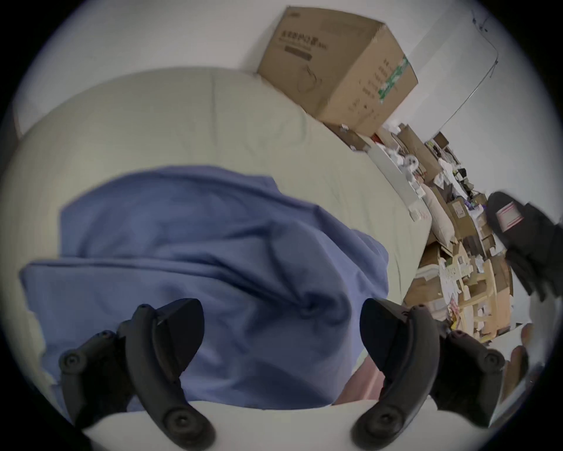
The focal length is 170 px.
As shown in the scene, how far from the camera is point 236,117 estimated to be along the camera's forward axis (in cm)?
31.8

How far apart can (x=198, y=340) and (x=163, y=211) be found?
6.03 inches

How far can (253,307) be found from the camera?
15.8 cm

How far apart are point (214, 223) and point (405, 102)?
7.594 ft

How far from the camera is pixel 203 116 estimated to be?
278 millimetres

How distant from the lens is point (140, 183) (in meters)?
0.164

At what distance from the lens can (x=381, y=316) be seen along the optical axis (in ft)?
0.232

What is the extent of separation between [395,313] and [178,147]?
31.8 cm

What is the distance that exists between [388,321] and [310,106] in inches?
27.59

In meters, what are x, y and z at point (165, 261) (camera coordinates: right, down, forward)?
(-0.120, 0.036, 0.143)

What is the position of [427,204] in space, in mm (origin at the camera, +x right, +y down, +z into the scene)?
(830, -123, 710)

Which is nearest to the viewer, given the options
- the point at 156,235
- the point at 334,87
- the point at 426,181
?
the point at 156,235

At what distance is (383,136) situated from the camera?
81.5cm

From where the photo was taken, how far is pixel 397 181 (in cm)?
52.1

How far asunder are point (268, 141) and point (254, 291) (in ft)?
0.930

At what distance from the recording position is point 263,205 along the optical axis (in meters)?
0.228

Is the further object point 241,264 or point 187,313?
point 241,264

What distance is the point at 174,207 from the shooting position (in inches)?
6.82

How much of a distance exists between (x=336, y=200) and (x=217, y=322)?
280mm

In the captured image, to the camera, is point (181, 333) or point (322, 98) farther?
point (322, 98)

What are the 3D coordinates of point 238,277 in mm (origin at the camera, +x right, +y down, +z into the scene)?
(-46, 54, 167)

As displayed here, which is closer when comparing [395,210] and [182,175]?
[182,175]

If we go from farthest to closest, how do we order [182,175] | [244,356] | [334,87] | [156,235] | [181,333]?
1. [334,87]
2. [182,175]
3. [156,235]
4. [244,356]
5. [181,333]
